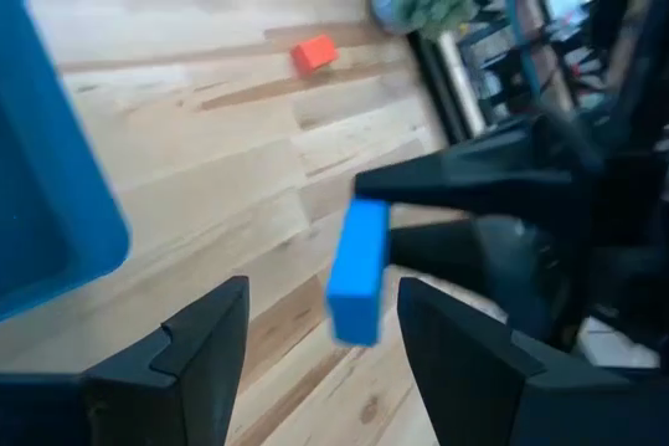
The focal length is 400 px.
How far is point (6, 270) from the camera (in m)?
0.234
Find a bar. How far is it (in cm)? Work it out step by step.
Location: (358, 270)
Edge pixels: (332, 269), (382, 275)
Apparent size = sqrt((382 - 332)^2 + (275 - 269)^2) = 50 px
Actual size ≈ 1.8 cm
Depth = focal length * actual size / apparent size = 400 * 1.8 / 50 = 14.4 cm
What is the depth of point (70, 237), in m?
0.258
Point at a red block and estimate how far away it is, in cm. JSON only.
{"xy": [314, 52], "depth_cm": 45.1}
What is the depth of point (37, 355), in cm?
23.6
